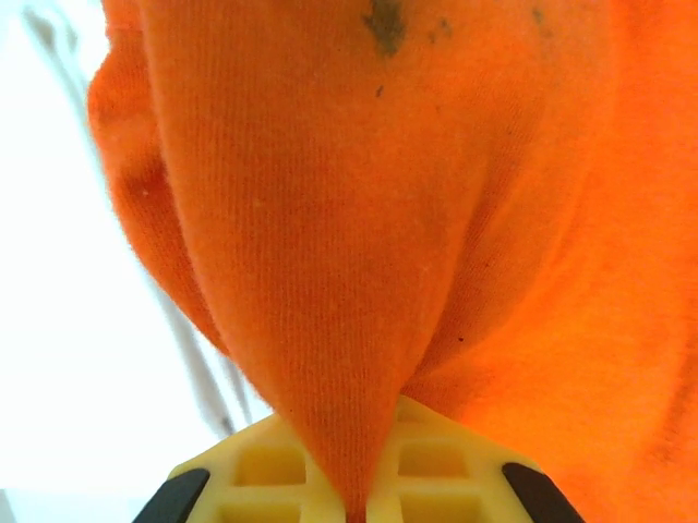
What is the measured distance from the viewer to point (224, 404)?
19.1 cm

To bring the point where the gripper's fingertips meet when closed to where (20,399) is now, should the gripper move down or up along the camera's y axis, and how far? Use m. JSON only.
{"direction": "down", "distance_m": 0.037}

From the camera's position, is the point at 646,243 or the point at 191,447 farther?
the point at 191,447

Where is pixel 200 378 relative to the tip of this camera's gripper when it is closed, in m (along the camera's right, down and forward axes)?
(-0.066, 0.016, 0.092)

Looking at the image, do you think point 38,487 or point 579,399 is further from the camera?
point 38,487

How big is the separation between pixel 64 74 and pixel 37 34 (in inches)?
0.75

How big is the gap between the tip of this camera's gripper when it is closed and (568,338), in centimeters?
6.7

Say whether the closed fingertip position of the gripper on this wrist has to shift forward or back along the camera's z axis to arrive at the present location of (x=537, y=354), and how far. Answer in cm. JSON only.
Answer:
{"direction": "forward", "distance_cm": 2.6}

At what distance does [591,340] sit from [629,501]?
54mm

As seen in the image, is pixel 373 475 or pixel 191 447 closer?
pixel 373 475

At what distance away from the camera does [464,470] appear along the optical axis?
6.4 cm

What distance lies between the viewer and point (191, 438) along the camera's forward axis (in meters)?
0.190

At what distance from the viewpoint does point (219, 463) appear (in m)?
0.064

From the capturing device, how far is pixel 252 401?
0.198 meters

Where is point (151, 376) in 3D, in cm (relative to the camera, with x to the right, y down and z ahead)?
(-8.7, 5.1, 18.7)

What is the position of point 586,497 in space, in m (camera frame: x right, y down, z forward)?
(0.073, 0.073, 0.130)

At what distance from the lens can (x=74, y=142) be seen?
0.577 feet

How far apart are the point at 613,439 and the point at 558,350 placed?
0.110 ft

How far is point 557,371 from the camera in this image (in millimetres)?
121

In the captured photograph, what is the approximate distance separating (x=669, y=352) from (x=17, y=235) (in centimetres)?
25.6

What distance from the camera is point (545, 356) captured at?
0.394 ft

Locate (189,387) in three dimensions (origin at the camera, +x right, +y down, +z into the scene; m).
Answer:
(-0.069, 0.054, 0.184)

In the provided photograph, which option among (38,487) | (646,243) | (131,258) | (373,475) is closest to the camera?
(373,475)

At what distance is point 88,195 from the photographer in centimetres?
17.8

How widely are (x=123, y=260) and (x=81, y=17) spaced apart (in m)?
0.102

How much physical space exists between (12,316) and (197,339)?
10.0cm

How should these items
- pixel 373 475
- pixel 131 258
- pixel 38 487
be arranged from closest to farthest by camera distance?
pixel 373 475, pixel 131 258, pixel 38 487
